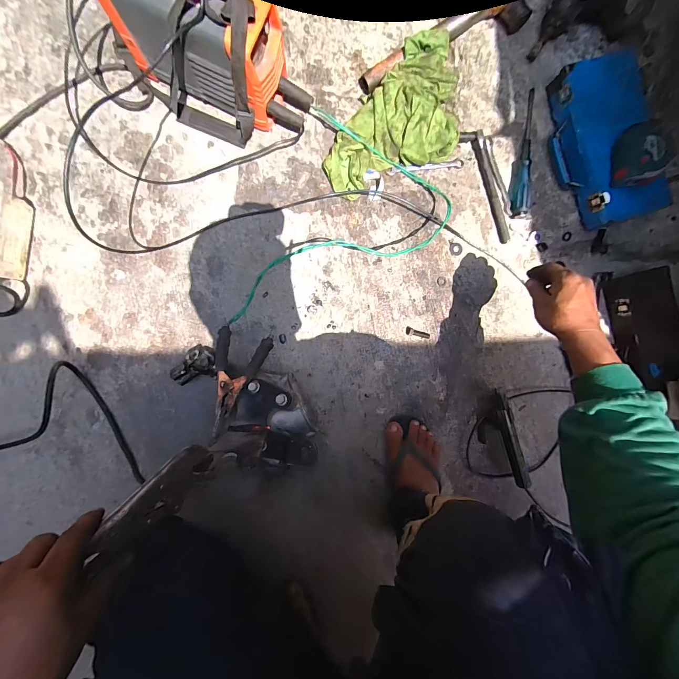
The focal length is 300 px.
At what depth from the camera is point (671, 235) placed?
684 millimetres

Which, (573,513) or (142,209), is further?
(142,209)

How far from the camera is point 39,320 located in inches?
21.94

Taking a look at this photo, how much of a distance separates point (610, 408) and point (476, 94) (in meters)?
0.651

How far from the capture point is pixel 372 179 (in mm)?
604

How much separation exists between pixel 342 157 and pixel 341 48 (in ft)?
0.822

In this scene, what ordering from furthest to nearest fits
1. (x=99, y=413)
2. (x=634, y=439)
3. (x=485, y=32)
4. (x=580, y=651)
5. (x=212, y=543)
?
1. (x=485, y=32)
2. (x=99, y=413)
3. (x=212, y=543)
4. (x=634, y=439)
5. (x=580, y=651)

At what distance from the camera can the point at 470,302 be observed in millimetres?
627

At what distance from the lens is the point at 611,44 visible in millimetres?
651

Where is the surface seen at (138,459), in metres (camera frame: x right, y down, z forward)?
(-0.379, 0.227, 0.566)

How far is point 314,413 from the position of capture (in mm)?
591

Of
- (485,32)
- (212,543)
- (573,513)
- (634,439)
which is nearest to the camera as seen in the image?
(634,439)

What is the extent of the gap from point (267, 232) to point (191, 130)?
24.4 cm

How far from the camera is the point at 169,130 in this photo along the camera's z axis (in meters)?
0.582

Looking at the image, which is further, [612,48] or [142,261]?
[612,48]

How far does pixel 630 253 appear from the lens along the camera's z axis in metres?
0.668

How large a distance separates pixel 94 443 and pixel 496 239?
892mm

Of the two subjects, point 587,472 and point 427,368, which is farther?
point 427,368

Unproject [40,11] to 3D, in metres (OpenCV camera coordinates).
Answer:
(-0.572, -0.626, 0.573)

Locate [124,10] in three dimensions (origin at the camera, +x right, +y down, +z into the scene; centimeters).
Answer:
(-32.5, -49.6, 45.3)

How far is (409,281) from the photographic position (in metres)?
0.616

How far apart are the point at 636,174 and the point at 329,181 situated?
0.559 metres

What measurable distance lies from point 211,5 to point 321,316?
0.478 meters
